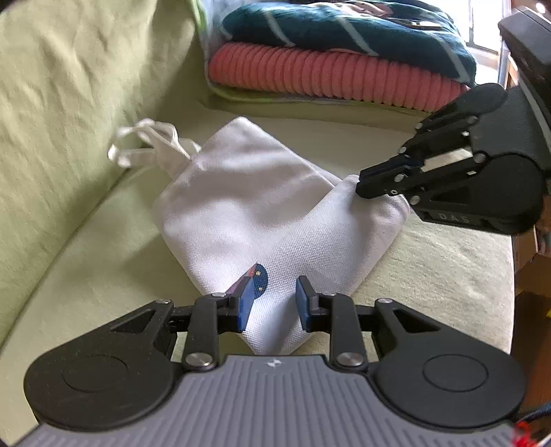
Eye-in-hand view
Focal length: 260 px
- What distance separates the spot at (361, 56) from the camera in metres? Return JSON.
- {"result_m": 0.344}
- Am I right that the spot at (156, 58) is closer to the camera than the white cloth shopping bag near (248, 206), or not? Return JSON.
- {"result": false}
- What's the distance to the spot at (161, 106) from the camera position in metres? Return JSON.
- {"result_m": 0.412}
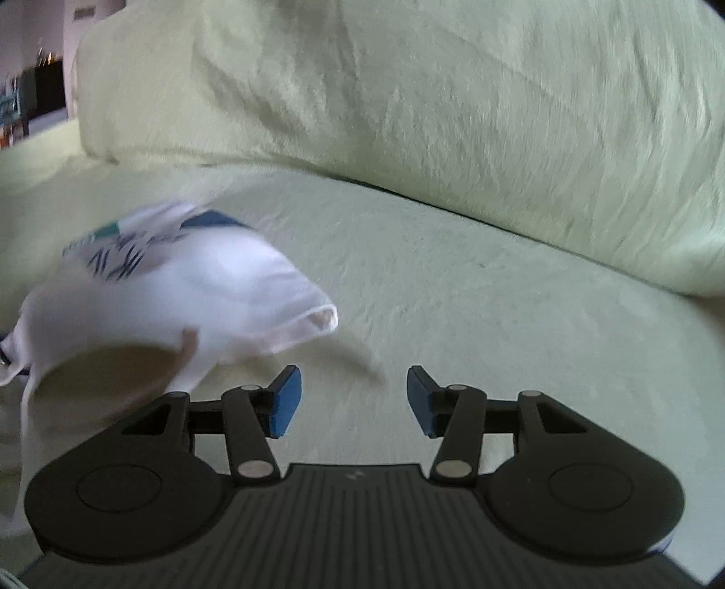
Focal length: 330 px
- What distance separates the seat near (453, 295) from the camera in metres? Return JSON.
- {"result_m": 0.237}
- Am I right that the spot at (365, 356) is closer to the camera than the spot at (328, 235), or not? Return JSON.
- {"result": true}
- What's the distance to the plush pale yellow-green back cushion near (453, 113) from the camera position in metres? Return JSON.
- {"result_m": 0.319}
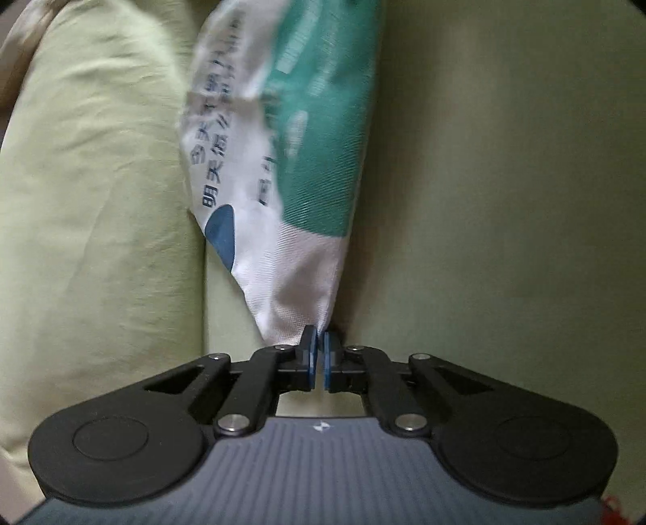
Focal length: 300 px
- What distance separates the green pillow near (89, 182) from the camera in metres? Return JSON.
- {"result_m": 0.326}
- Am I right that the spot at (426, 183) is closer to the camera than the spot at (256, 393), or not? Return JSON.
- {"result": false}
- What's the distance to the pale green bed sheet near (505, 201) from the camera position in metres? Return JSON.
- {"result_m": 0.099}
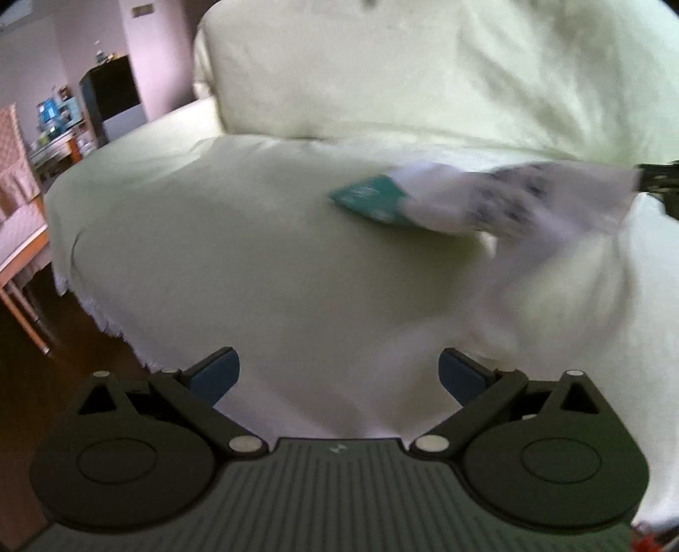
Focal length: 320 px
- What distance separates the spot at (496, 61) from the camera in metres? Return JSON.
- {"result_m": 0.398}
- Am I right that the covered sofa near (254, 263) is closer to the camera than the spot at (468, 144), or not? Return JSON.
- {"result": true}
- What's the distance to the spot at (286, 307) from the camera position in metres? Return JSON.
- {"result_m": 0.306}
